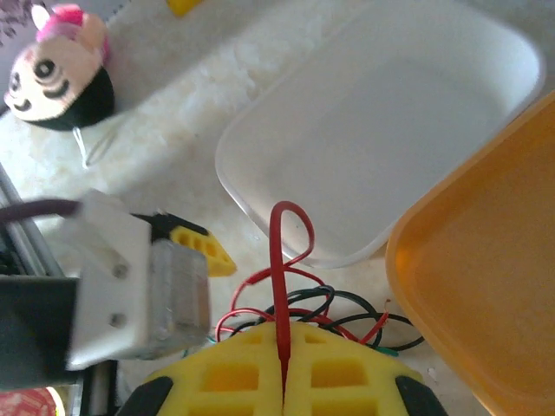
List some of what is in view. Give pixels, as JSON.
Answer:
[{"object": "red cable", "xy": [277, 259]}]

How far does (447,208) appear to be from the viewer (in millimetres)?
272

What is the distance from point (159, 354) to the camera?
0.438 ft

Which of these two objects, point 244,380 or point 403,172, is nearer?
point 244,380

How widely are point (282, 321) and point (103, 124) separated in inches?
17.22

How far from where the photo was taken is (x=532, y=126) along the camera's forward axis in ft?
0.78

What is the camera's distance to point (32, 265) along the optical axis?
37.8 cm

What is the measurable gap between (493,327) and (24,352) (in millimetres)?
289

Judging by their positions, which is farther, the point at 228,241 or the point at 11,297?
the point at 228,241

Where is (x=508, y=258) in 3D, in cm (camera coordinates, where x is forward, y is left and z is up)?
(25.7, -17.6, -3.6)

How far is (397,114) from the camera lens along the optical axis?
32.6 cm

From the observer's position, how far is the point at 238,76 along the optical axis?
1.316 feet

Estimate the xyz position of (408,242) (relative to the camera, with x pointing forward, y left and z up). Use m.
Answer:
(0.250, -0.096, -0.022)

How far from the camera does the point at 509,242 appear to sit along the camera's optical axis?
0.857 feet

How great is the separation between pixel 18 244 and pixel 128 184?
0.15 m

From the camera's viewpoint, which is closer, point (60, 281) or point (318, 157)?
point (60, 281)

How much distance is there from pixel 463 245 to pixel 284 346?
24.3cm

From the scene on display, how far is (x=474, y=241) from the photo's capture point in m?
0.27
